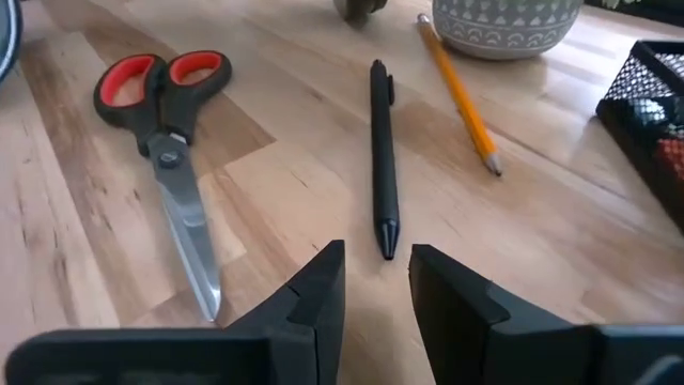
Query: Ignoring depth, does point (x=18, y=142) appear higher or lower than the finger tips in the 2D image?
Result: Higher
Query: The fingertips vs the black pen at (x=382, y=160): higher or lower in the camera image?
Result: Lower
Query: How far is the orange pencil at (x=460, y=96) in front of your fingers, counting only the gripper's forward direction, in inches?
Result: 4.1 inches
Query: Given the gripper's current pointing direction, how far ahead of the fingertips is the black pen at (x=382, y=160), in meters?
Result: 0.050 meters
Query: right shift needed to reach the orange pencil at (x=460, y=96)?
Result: Yes
